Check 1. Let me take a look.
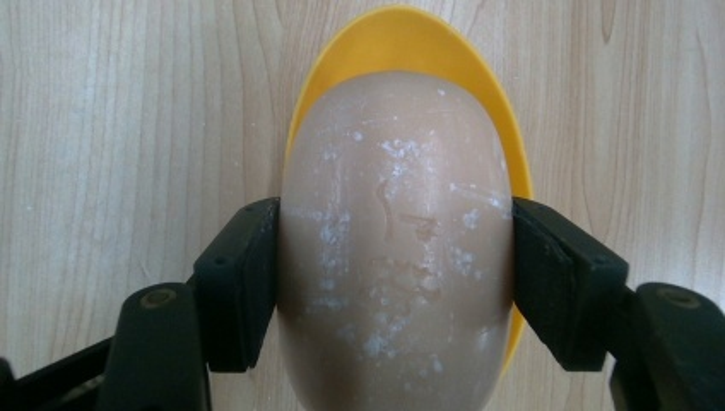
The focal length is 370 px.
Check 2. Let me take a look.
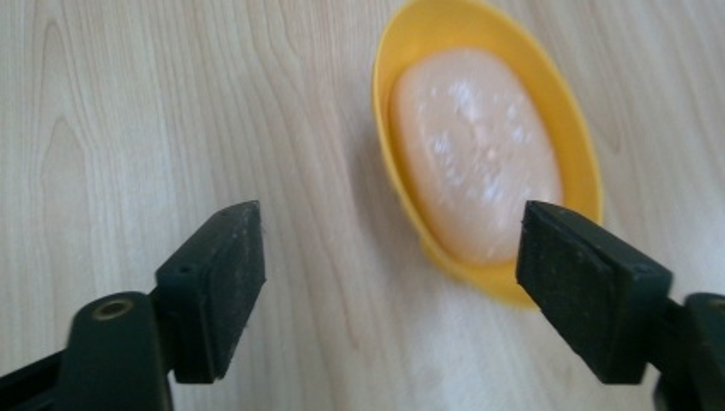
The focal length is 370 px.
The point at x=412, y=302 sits 18.1 cm from the camera.
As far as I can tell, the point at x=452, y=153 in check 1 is 8.2 cm from the camera.
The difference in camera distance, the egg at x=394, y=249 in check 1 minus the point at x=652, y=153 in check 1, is -10.1 cm.
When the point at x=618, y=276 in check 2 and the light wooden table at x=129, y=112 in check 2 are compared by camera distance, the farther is the light wooden table at x=129, y=112 in check 2.
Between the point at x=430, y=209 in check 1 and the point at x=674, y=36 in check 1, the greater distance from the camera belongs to the point at x=674, y=36 in check 1.
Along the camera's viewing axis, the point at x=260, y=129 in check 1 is 16.3 cm out.
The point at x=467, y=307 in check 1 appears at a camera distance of 7.9 cm.
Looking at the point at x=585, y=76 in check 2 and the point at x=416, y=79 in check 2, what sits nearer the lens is the point at x=416, y=79 in check 2.
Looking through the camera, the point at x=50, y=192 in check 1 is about 15.4 cm away.
